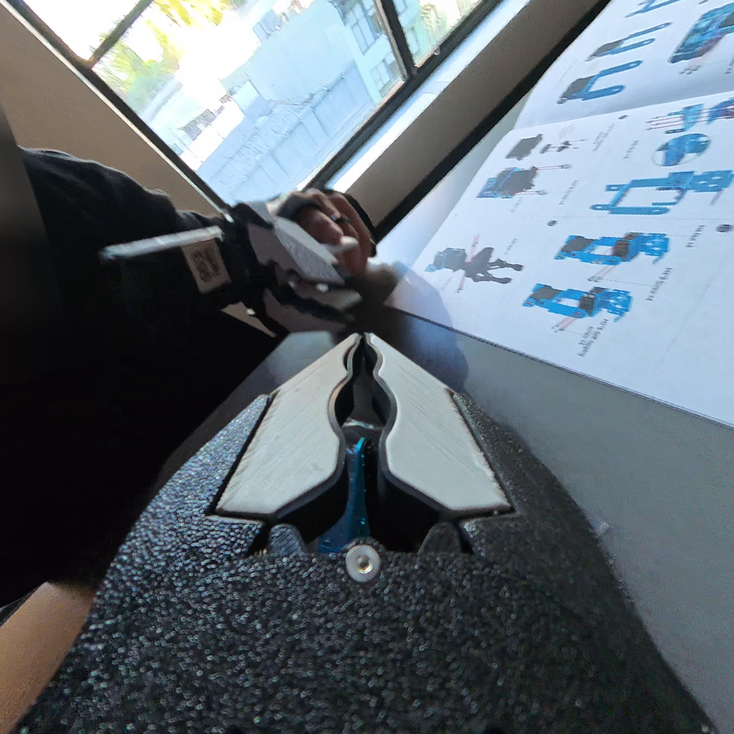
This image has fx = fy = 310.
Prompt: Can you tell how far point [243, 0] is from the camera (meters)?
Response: It's 1.371 meters away.

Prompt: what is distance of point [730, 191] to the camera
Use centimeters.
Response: Roughly 16.4 centimeters from the viewpoint.

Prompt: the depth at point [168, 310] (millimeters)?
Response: Its depth is about 235 millimeters.

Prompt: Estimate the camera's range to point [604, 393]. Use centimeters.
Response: The depth is 15.4 centimeters.

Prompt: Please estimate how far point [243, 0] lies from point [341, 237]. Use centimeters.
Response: Roughly 201.4 centimeters in a straight line.

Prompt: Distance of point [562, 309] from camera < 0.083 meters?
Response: No

